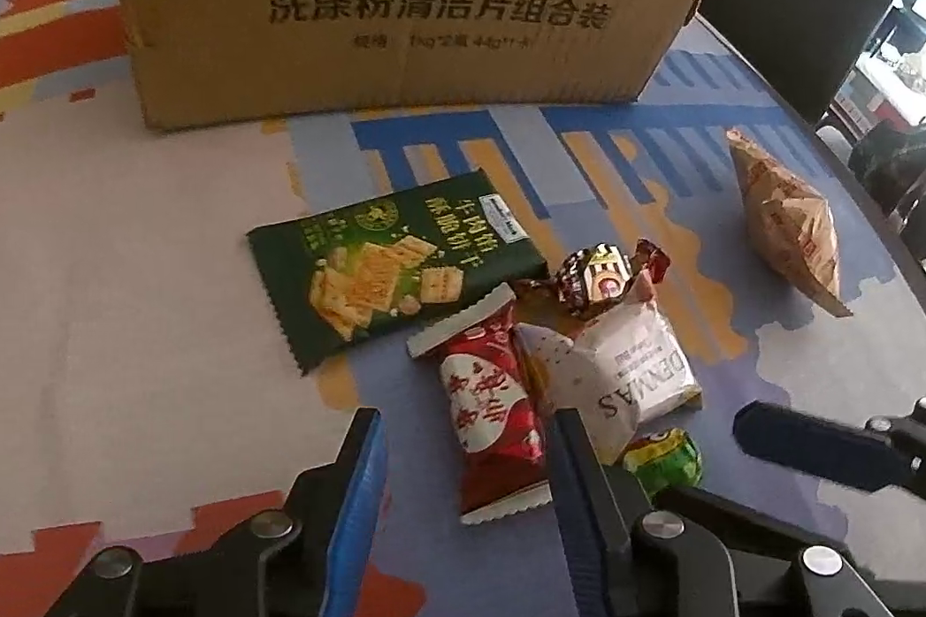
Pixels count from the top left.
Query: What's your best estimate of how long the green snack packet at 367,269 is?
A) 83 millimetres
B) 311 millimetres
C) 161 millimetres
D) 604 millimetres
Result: A) 83 millimetres
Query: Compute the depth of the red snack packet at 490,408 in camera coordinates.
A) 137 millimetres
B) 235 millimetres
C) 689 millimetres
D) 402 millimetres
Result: A) 137 millimetres
